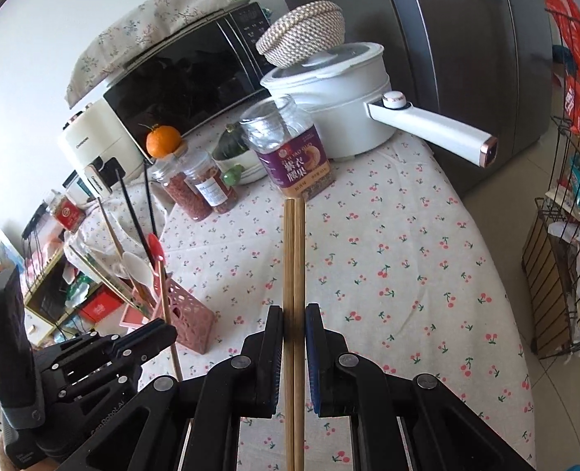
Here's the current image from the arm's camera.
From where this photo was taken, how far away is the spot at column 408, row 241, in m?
approx. 0.296 m
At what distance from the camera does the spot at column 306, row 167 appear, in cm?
approx. 38.3 cm
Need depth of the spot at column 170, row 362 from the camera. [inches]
approx. 12.3 in
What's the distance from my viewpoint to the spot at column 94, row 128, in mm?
approx. 516 mm
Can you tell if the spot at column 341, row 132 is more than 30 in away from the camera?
nope
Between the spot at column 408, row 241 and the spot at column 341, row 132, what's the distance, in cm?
approx. 21.5 cm
